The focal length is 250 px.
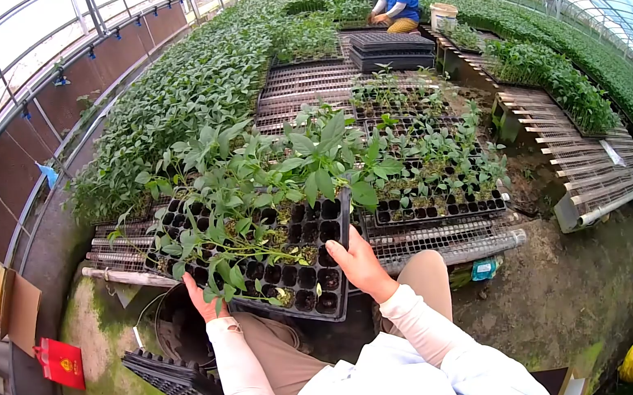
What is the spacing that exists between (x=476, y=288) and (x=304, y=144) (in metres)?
1.035

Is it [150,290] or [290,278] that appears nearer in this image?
[290,278]

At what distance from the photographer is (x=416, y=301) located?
0.356m

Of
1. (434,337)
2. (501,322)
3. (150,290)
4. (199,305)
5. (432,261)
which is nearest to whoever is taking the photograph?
(434,337)

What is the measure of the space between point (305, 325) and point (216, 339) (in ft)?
1.814

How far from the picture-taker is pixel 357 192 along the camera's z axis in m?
0.376

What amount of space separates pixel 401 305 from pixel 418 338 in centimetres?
7.3

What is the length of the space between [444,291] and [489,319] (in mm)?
630

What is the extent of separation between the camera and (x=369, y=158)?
0.632 meters

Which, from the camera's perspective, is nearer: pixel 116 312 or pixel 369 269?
pixel 369 269

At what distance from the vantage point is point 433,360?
322mm

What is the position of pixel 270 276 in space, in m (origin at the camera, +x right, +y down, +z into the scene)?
(-0.096, 0.165, 0.505)

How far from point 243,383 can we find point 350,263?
308mm

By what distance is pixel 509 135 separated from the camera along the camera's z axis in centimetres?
147.0

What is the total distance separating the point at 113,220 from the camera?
3.379 ft

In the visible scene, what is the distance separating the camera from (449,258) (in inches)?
28.65

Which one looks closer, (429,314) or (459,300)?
(429,314)

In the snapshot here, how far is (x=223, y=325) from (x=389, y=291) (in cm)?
34.6

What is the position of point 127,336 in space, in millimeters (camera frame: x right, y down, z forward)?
(-1084, 800, 957)

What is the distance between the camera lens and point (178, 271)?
400 millimetres

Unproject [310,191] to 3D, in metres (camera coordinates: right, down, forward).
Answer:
(-0.009, -0.008, 0.359)

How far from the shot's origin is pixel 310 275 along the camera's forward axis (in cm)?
44.7

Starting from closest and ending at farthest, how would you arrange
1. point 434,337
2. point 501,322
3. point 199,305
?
point 434,337, point 199,305, point 501,322
